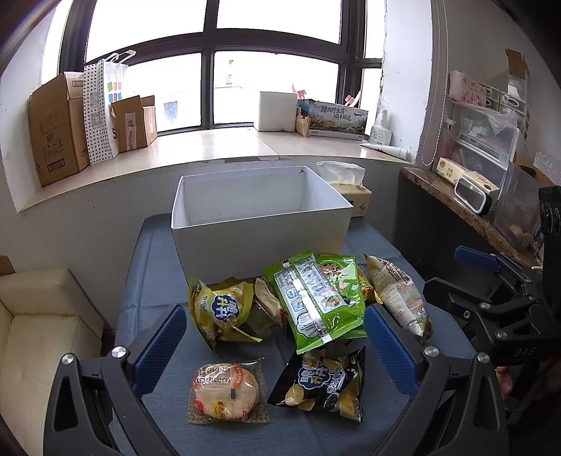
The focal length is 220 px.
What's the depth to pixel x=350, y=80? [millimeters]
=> Approx. 868 millimeters.
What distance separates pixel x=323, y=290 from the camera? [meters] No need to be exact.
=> Approx. 0.26 meters.
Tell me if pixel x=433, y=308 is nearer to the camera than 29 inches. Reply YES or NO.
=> YES.
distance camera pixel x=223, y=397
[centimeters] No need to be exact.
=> Approx. 19 centimeters.
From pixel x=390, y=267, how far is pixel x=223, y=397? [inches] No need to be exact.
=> Approx. 13 inches.
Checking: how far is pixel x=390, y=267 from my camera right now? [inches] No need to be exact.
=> Approx. 13 inches.
